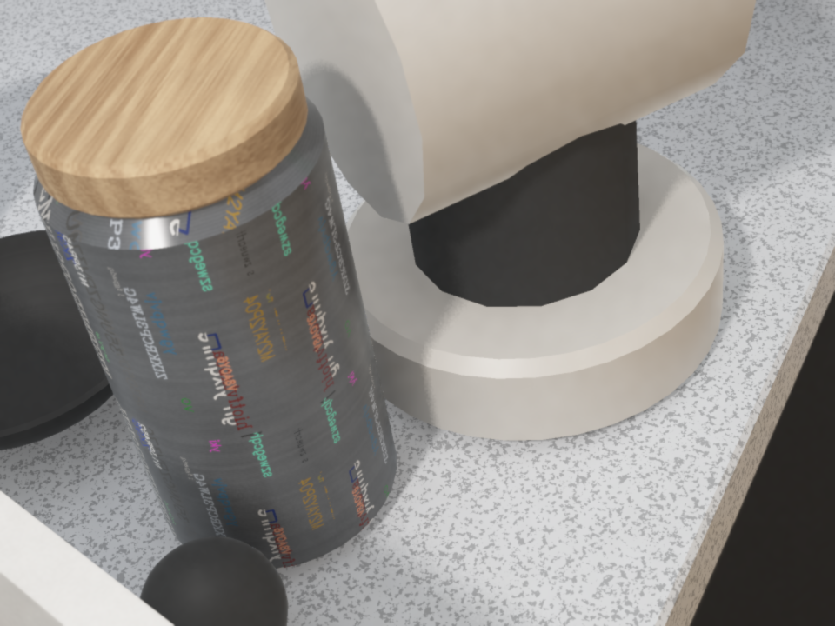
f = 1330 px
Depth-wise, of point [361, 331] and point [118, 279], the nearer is point [118, 279].
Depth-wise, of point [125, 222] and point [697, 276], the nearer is point [125, 222].
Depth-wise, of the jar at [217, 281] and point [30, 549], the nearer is point [30, 549].
